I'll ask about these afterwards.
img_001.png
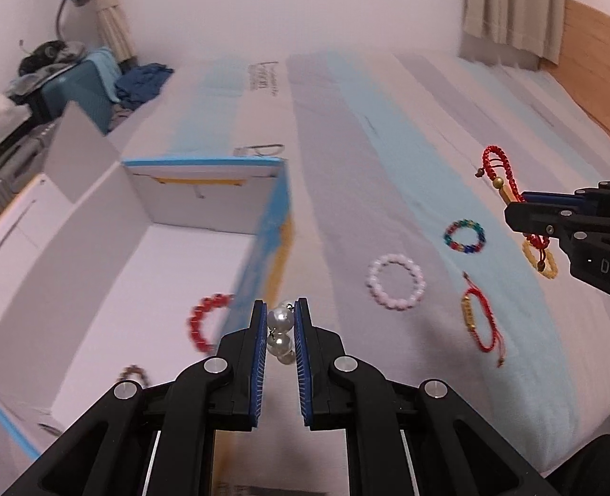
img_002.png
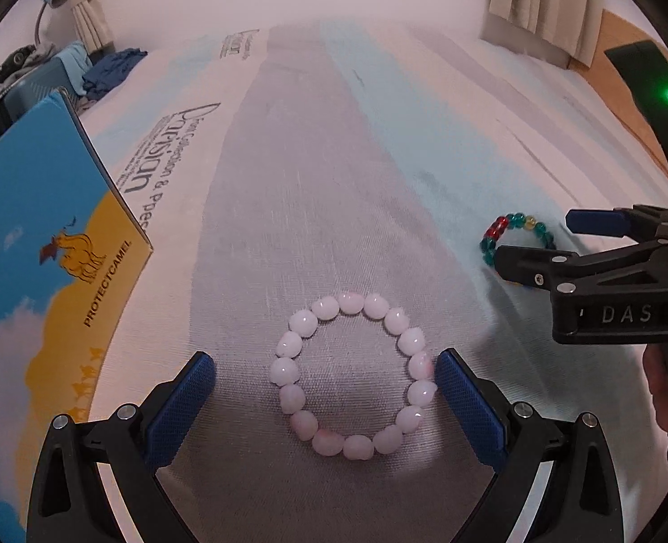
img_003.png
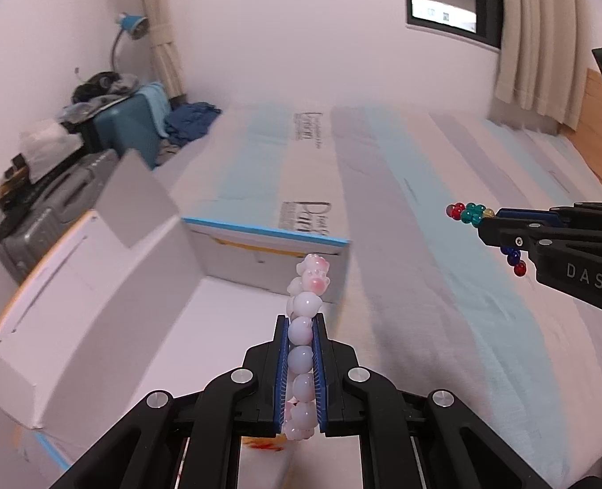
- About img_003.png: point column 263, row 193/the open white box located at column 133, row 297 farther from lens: point column 263, row 193
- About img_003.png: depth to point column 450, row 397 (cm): 5.9
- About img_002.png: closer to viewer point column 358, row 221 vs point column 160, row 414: point column 160, row 414
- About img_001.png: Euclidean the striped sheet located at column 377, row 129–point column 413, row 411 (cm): 62.8
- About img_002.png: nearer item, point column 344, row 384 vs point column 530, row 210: point column 344, row 384
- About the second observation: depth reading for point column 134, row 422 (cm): 5.4
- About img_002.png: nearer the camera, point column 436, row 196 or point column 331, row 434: point column 331, row 434
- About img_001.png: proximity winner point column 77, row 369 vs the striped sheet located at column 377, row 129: point column 77, row 369
